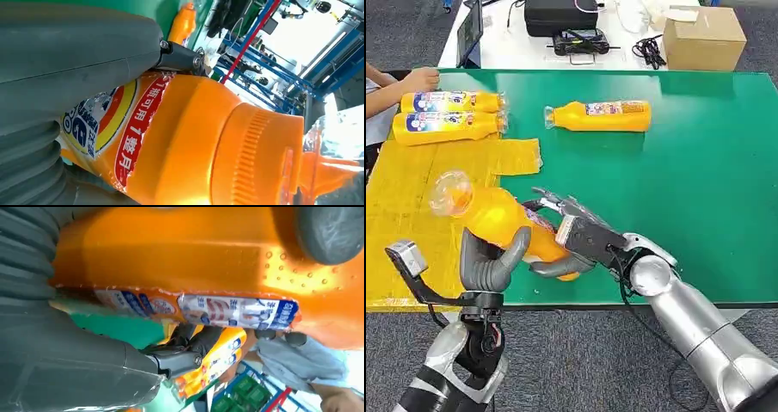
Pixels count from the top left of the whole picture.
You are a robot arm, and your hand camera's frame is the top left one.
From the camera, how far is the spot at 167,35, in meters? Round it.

About 0.62 meters.

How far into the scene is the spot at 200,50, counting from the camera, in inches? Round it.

About 41 inches.

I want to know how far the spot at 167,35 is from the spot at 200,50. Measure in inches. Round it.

About 18 inches.

